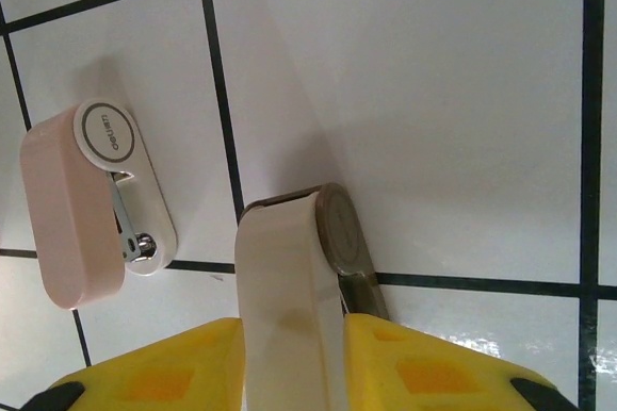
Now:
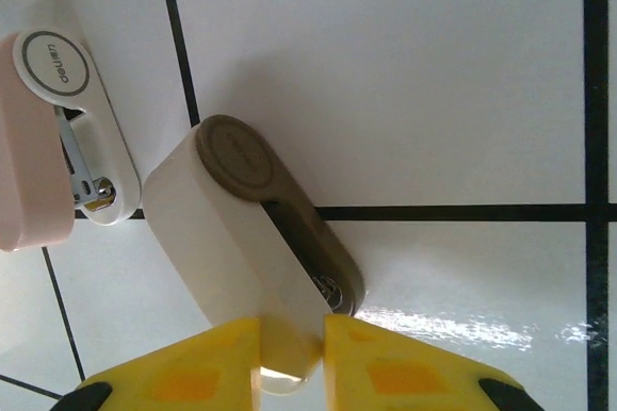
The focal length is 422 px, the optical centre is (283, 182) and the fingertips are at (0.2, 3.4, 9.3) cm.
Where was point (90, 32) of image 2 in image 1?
[135, 101]
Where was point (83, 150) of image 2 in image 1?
[127, 208]
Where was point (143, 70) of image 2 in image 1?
[187, 140]
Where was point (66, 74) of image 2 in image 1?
[117, 141]
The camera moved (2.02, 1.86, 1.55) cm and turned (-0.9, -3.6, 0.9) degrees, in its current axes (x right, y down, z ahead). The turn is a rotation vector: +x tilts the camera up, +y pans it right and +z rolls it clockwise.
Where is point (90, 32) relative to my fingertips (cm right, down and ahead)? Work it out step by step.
Same point in image 1: (135, 101)
Lens distortion: small
Corrected for the turn = (135, 101) rotated by (0.9, 3.6, -0.9) degrees = (162, 98)
Shift in x = 162 - 90 = 72 px
Pixels from centre = 162 - 283 = -121 px
Depth = (focal length * move right - pixels from centre * move ahead) / shift = (422 * 2.02 - (-121) * 1.55) / 72 = (852.44 - (-187.55)) / 72 = 1039.99 / 72 = 14.4 cm
Right of the camera = (x - centre x) * depth / focal length = (90 - 283) * 14.4 / 422 = -6.6 cm
Down from the camera = (y - centre y) * depth / focal length = (32 - 182) * 14.4 / 422 = -5.1 cm
Offset = (right, down, depth) - fingertips = (-6.6, -5.1, 14.4) - (0.2, 3.4, 9.3) = (-6.8, -8.5, 5.1) cm
Between the fingers? no
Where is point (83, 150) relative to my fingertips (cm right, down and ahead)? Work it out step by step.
Same point in image 1: (127, 208)
Lens distortion: small
Corrected for the turn = (127, 208) rotated by (0.9, 3.6, -0.9) degrees = (157, 203)
Shift in x = 157 - 83 = 74 px
Pixels from centre = 157 - 283 = -126 px
Depth = (focal length * move right - pixels from centre * move ahead) / shift = (422 * 2.02 - (-126) * 1.55) / 74 = (852.44 - (-195.3)) / 74 = 1047.74 / 74 = 14.2 cm
Right of the camera = (x - centre x) * depth / focal length = (83 - 283) * 14.2 / 422 = -6.7 cm
Down from the camera = (y - centre y) * depth / focal length = (150 - 182) * 14.2 / 422 = -1.1 cm
Offset = (right, down, depth) - fingertips = (-6.7, -1.1, 14.2) - (0.2, 3.4, 9.3) = (-6.9, -4.5, 4.9) cm
Between the fingers? no
